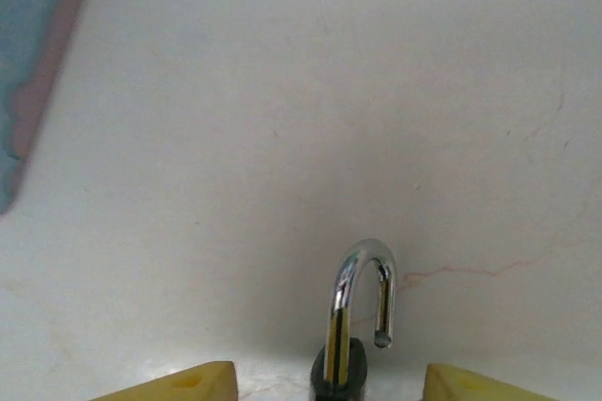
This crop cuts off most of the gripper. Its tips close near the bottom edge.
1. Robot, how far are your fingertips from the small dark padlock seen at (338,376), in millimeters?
Close to 6 millimeters.
